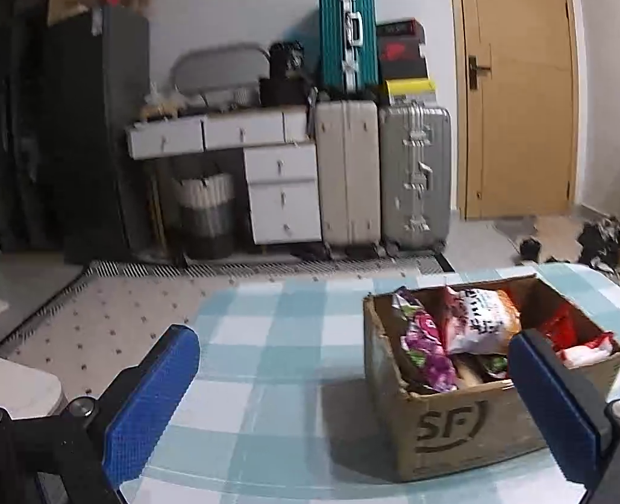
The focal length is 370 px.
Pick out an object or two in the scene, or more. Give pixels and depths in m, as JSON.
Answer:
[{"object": "checked cloth", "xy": [302, 475], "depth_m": 0.278}]

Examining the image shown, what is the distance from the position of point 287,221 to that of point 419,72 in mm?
1020

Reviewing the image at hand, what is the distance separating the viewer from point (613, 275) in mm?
1200

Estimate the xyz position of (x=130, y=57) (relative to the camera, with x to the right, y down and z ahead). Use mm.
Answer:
(-1082, -1086, 1760)

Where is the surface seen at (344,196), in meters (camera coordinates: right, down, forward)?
(0.168, -0.270, 1.782)

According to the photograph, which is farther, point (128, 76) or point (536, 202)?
point (536, 202)

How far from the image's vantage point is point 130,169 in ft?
6.169

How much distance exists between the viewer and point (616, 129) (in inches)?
66.14

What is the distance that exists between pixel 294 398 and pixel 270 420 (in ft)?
0.130

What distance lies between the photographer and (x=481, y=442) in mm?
237

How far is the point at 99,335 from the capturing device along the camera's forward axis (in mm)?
1284

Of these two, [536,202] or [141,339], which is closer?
[141,339]

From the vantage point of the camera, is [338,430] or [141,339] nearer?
[338,430]

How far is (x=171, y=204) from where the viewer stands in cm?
207.9

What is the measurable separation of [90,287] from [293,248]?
110.9cm

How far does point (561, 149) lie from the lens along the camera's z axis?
6.910 ft

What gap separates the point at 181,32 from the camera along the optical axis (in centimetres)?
193.8

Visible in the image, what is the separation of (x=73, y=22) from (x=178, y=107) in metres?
0.870
